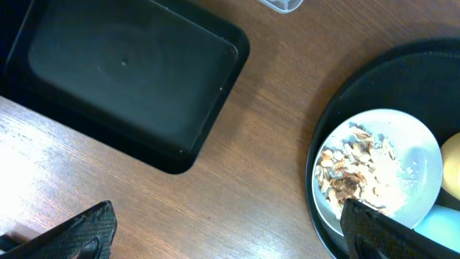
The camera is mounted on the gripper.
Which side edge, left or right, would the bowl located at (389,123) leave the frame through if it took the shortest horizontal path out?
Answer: right
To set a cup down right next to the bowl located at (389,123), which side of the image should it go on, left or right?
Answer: right
